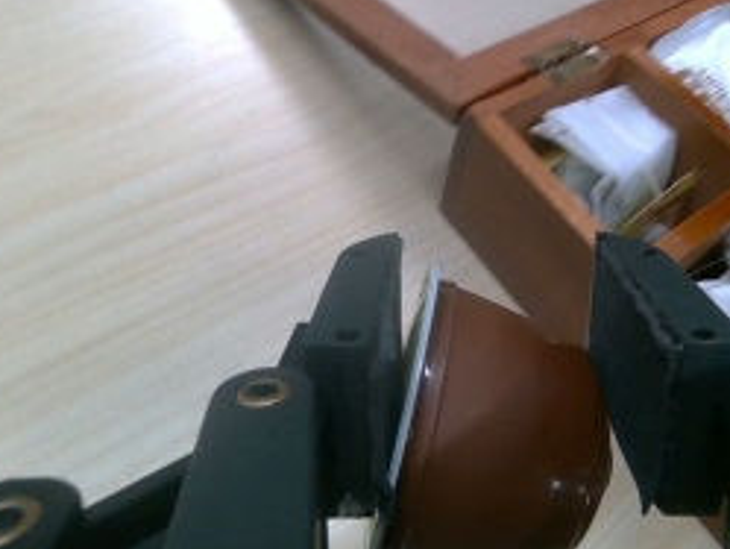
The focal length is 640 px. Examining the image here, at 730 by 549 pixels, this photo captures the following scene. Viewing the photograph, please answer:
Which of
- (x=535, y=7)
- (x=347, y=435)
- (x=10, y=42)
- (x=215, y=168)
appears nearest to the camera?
(x=347, y=435)

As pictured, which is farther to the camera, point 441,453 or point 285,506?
point 441,453

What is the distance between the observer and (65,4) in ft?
0.84

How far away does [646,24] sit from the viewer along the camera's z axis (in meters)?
0.20

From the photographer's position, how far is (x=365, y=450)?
0.08 m

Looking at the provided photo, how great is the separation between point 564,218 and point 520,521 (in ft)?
0.30

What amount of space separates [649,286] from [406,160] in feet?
0.50

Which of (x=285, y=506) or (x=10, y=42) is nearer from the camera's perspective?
(x=285, y=506)

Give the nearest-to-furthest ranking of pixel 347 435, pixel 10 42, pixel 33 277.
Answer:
pixel 347 435 < pixel 33 277 < pixel 10 42

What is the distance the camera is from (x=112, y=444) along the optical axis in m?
0.18

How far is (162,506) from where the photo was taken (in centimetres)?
7.0

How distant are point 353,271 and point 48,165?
6.52 inches

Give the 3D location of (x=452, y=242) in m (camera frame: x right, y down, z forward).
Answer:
(0.030, -0.011, 0.213)

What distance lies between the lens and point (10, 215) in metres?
0.21

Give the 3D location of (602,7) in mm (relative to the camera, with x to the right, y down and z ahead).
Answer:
(81, -91, 206)

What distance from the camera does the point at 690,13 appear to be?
0.20 m

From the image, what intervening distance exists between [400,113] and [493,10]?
77 mm

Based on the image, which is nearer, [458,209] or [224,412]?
[224,412]

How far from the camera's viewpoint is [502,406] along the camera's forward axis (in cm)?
8.7

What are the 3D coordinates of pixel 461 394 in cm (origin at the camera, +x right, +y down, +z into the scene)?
(1.3, 1.6, 8.6)

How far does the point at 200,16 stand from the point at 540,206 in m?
0.17

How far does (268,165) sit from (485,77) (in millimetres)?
82

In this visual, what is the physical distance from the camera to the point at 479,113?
173 millimetres
